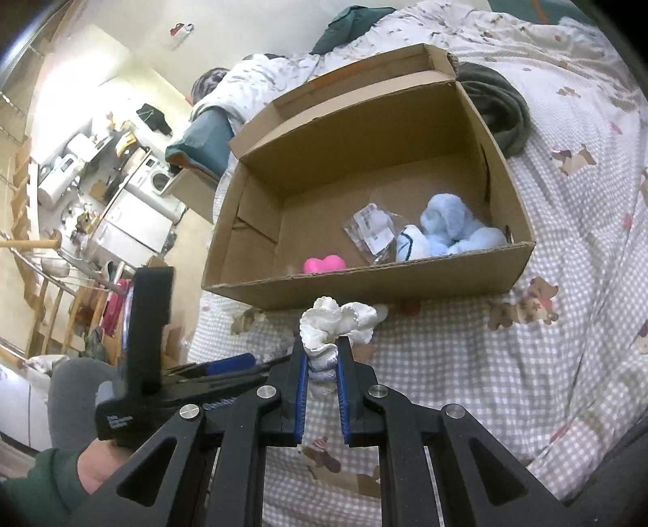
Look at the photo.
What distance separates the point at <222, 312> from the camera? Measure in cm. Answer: Around 36.0 centimeters.
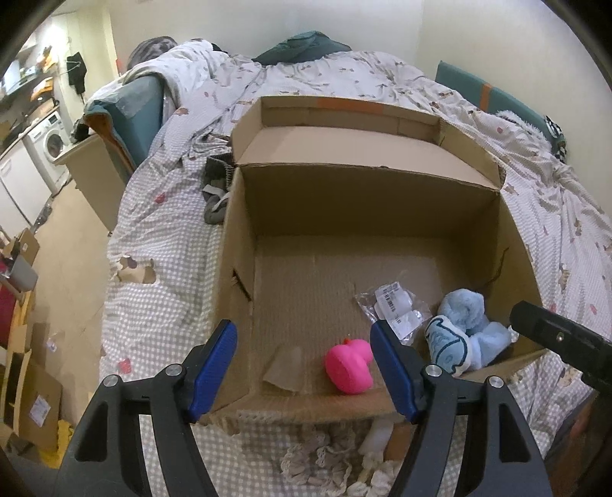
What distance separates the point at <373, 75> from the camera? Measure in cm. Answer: Around 86.5 centimeters.
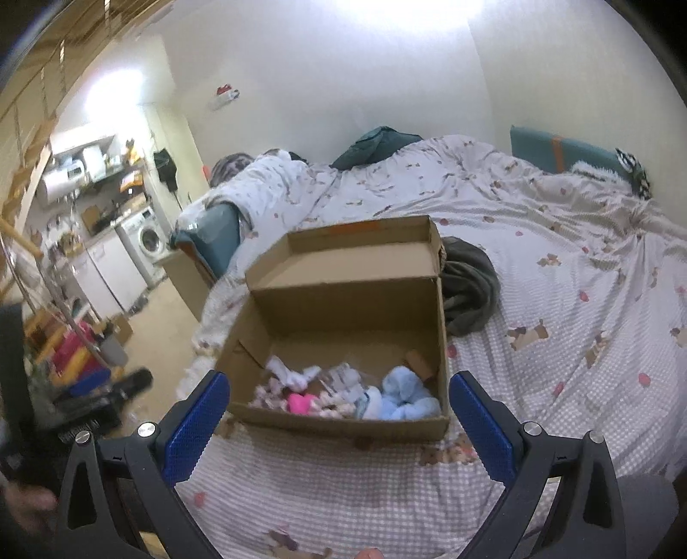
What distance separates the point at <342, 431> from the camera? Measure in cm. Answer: Around 26.2 centimeters.
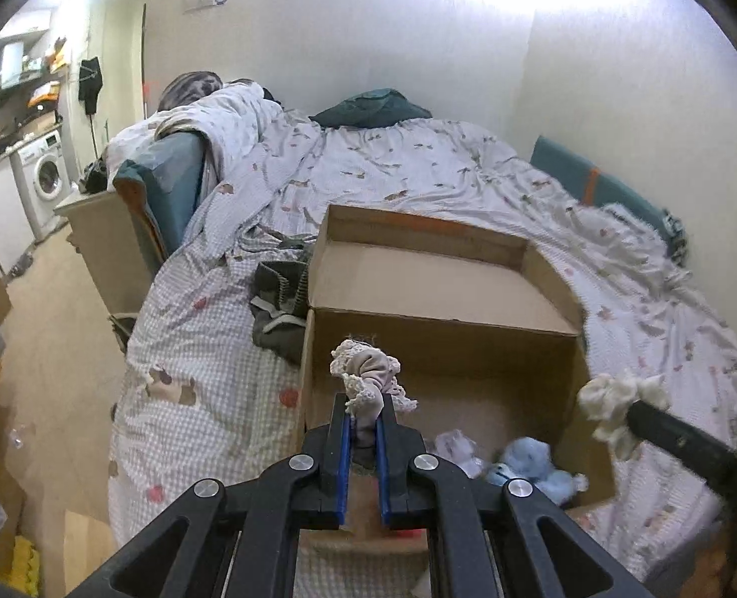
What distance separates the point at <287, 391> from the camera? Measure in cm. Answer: Around 31.9 centimeters.
